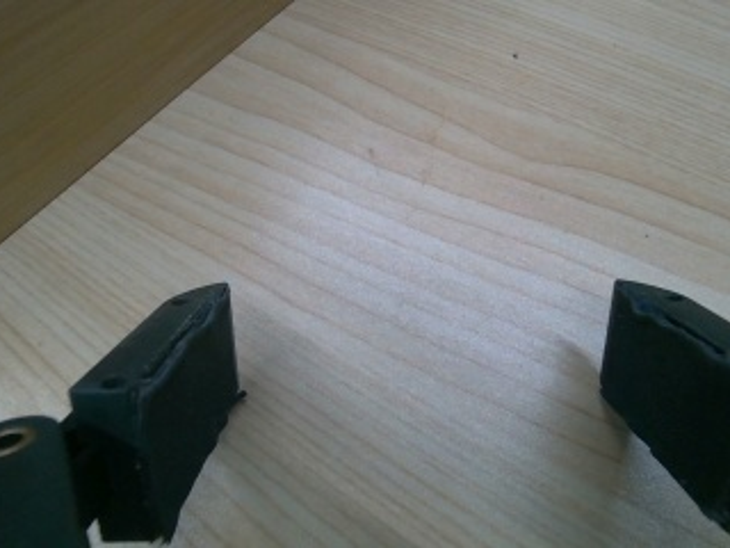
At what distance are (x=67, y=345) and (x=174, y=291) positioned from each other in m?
0.025

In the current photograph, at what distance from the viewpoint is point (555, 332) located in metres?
0.108

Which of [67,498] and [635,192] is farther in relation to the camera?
[635,192]

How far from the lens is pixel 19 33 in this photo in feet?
0.338

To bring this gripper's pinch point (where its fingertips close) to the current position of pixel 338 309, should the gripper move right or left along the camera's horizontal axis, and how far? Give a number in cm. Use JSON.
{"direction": "left", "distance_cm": 1.8}

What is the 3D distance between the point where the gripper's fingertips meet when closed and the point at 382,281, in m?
0.009

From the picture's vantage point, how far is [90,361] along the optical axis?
0.348 ft

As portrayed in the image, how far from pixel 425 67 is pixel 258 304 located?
9.1 centimetres

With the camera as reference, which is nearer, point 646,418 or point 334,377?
point 646,418

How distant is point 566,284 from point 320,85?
0.090m

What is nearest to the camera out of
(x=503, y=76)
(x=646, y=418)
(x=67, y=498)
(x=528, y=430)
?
(x=67, y=498)

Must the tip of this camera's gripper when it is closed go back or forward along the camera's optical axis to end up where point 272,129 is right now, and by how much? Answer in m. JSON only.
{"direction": "forward", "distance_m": 0.027}

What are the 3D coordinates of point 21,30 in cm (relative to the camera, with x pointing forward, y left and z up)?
(10.3, 7.1, 5.0)

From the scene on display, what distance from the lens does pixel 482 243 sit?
0.119m

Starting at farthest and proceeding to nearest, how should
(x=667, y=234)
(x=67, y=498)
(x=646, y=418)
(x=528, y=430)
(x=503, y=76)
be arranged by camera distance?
(x=503, y=76)
(x=667, y=234)
(x=528, y=430)
(x=646, y=418)
(x=67, y=498)

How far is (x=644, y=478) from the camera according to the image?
9.3 cm

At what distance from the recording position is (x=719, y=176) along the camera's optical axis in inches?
5.06

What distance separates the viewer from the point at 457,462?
95mm

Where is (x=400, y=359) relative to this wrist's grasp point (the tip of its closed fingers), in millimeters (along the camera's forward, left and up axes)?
(-7, 4, -12)

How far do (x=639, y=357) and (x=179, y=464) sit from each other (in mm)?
70

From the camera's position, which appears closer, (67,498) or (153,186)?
(67,498)

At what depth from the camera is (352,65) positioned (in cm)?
15.2

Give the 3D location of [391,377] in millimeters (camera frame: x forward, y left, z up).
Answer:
(104, -6, -22)

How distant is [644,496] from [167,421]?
86mm

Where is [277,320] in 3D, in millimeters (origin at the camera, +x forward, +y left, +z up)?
(110, 19, -10)

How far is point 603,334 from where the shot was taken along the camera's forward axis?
10.7cm
